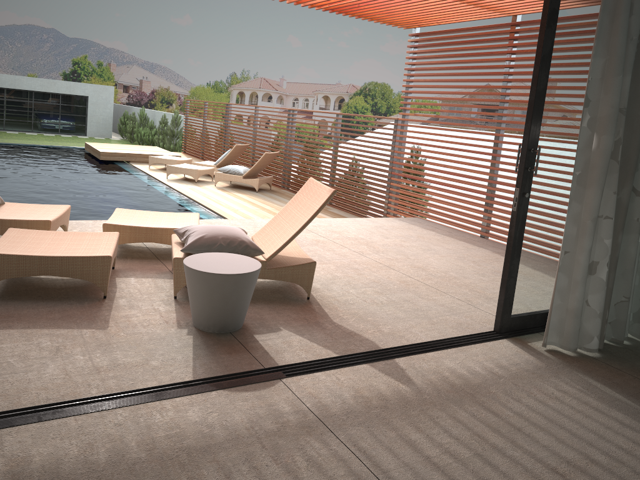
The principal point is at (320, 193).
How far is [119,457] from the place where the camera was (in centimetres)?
204

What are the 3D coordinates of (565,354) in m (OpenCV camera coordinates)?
(1.55, 1.01, 3.48)

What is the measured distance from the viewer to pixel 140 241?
4603 mm

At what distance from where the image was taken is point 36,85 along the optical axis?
27.7 metres

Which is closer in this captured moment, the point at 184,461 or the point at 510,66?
the point at 184,461

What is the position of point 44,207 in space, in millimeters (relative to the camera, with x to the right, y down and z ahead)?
(-2469, 127, 4952)

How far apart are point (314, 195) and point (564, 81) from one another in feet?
6.32

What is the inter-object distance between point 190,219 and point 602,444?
3701 mm

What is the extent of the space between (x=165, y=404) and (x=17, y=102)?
2950cm

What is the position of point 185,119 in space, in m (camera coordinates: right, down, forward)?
(-4.32, -2.40, 17.80)

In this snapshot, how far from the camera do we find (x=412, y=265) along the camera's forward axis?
538 centimetres

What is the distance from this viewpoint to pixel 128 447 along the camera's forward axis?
211 centimetres

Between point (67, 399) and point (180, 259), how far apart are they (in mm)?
1413

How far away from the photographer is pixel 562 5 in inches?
138

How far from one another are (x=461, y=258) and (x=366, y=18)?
3.87 meters

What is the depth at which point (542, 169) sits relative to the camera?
368cm

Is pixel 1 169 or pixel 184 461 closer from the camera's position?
pixel 184 461

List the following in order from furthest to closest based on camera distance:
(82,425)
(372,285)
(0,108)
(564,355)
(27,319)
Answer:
(0,108) → (372,285) → (564,355) → (27,319) → (82,425)

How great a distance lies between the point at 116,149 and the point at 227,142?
9.55 ft

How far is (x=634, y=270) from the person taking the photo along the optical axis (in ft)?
11.9

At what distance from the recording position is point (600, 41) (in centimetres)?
328

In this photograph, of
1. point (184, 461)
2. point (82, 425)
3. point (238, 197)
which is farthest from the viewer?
point (238, 197)

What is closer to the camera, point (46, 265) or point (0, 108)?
point (46, 265)
